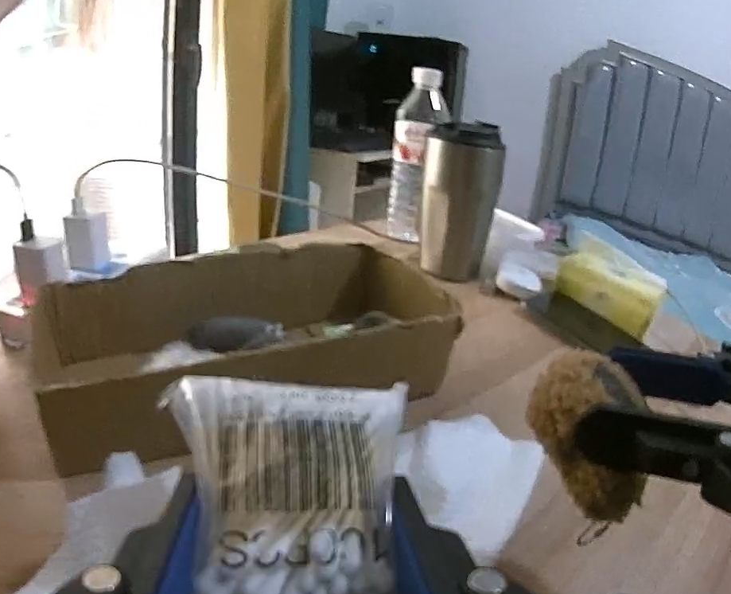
[request] Determine whether the spot at (200, 309) or the spot at (99, 404) is closer to the camera.
[reply] The spot at (99, 404)
[request] Determine whether the spot at (299, 580) or the spot at (289, 62) is closer to the camera.
[reply] The spot at (299, 580)
[request] Determine whether the spot at (412, 299) or the spot at (345, 122) is closer to the camera.
[reply] The spot at (412, 299)
[request] Check: the spot at (604, 263) nearer than 9.2 inches to camera? True or false?
[reply] False
[request] Estimate how far the spot at (299, 580) lies from the spot at (345, 122) in the physical scene. Measure in inches.
[reply] Around 77.2 inches
[request] how far apart the spot at (200, 309) and the spot at (289, 62)
Measure in inches.
[reply] Around 37.2 inches
